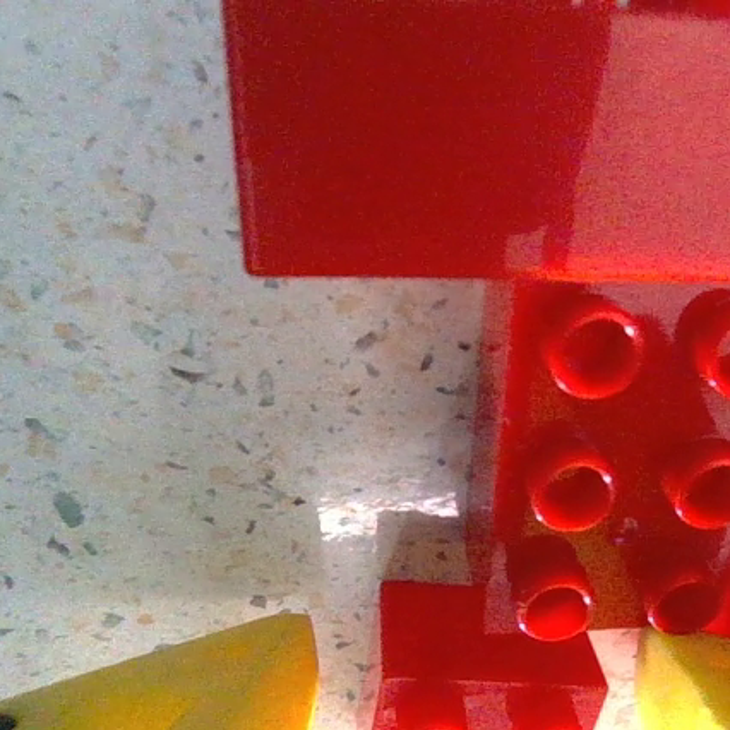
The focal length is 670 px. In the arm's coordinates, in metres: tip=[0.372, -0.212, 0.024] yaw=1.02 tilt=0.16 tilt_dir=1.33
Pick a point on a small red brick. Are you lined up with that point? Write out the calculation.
Small red brick: at (477, 696)
Where the gripper would land: (475, 655)
Offset right in the image ≈ -0.001 m
Offset up in the image ≈ 0.004 m
Image right, in the arm's axes = (cos(yaw), sin(yaw)) = (cos(1.02), sin(1.02)) = (0.523, 0.852)
Image up, in the arm's axes = (-sin(yaw), cos(yaw)) = (-0.852, 0.523)
Move = offset right * image right + offset up * image up = -0.001 * (0.523, 0.852) + 0.004 * (-0.852, 0.523) = (-0.004, 0.001) m
New position = tip + move = (0.372, -0.212) + (-0.004, 0.001) = (0.368, -0.211) m
Length of the move = sqrt((-0.004)^2 + 0.001^2) = 0.004 m
Lined up (within 0.02 m)? 0.004 < 0.02, so yes
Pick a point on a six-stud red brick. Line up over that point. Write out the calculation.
Six-stud red brick: at (629, 453)
Where the gripper would land: (475, 655)
Offset right in the image ≈ 0.016 m
Offset up in the image ≈ 0.035 m
Image right, in the arm's axes = (cos(yaw), sin(yaw)) = (cos(1.02), sin(1.02)) = (0.523, 0.852)
Image up, in the arm's axes = (-sin(yaw), cos(yaw)) = (-0.852, 0.523)
Move = offset right * image right + offset up * image up = 0.016 * (0.523, 0.852) + 0.035 * (-0.852, 0.523) = (-0.021, 0.032) m
New position = tip + move = (0.372, -0.212) + (-0.021, 0.032) = (0.351, -0.180) m
Length of the move = sqrt((-0.021)^2 + 0.032^2) = 0.038 m
Lined up to begin with (within 0.02 m)? 0.038 >= 0.02, so no
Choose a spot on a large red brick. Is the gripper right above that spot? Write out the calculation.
Large red brick: at (605, 137)
Where the gripper would land: (475, 655)
Offset right in the image ≈ 0.008 m
Offset up in the image ≈ 0.068 m
Image right, in the arm's axes = (cos(yaw), sin(yaw)) = (cos(1.02), sin(1.02)) = (0.523, 0.852)
Image up, in the arm's axes = (-sin(yaw), cos(yaw)) = (-0.852, 0.523)
Move = offset right * image right + offset up * image up = 0.008 * (0.523, 0.852) + 0.068 * (-0.852, 0.523) = (-0.054, 0.042) m
New position = tip + move = (0.372, -0.212) + (-0.054, 0.042) = (0.318, -0.170) m
Length of the move = sqrt((-0.054)^2 + 0.042^2) = 0.068 m
Lined up (within 0.02 m)? 0.068 >= 0.02, so no
